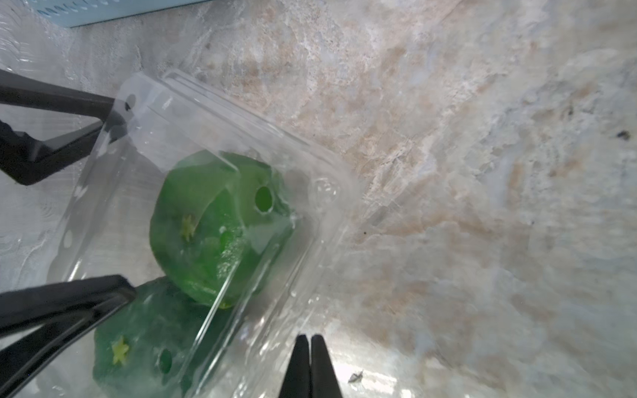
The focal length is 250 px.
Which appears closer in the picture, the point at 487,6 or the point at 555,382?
the point at 555,382

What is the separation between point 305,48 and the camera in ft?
0.591

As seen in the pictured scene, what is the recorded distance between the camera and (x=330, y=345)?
0.528 feet

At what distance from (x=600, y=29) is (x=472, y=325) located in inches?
6.38

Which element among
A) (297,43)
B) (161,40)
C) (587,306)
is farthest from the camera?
(161,40)

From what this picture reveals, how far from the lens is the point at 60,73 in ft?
0.921

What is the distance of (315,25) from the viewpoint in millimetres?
179

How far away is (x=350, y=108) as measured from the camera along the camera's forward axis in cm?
16.8

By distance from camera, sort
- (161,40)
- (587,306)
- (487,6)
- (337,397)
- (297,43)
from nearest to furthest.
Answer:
(337,397) < (587,306) < (487,6) < (297,43) < (161,40)

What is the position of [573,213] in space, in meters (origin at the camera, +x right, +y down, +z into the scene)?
(0.134, 0.007, 0.128)

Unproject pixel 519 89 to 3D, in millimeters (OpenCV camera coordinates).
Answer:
(114, -58, 141)

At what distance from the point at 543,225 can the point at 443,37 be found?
0.117 metres

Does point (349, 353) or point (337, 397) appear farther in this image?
point (349, 353)

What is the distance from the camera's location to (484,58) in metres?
0.147

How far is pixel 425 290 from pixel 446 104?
0.344ft

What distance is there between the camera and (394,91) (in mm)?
161

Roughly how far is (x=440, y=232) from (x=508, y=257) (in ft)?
0.119

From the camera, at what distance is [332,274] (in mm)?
164

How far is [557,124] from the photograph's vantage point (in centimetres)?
13.4

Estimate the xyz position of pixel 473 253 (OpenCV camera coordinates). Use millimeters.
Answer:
(88, 29, 140)

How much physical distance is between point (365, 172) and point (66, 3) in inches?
11.37

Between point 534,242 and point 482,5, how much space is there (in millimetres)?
131
